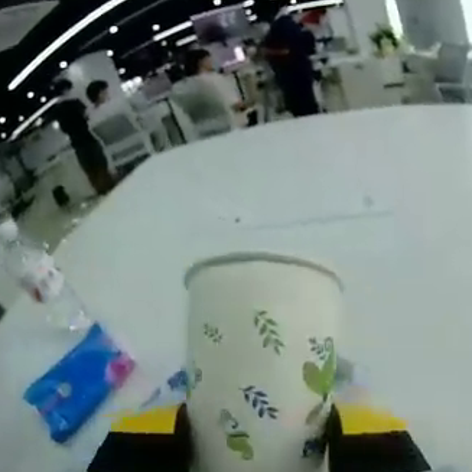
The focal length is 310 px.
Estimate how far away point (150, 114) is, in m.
2.97
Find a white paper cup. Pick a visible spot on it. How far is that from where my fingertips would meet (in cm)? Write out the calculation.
Where the fingertips would meet: at (280, 398), depth ≈ 12.8 cm
White paper cup: at (264, 311), depth ≈ 9.4 cm
Forward = object depth - fingertip depth = 9.4 - 12.8 = -3.4 cm
Right of the fingertips ≈ -0.8 cm
Down from the fingertips ≈ -4.4 cm
Total distance = √(forward² + right² + down²) = √((-3.4)² + (-0.8)² + (-4.4)²) = 5.6 cm
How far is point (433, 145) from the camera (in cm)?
49.0
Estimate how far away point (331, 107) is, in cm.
256.5
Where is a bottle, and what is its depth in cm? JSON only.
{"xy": [29, 263], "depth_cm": 30.9}
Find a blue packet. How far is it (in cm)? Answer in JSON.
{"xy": [74, 387], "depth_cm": 26.7}
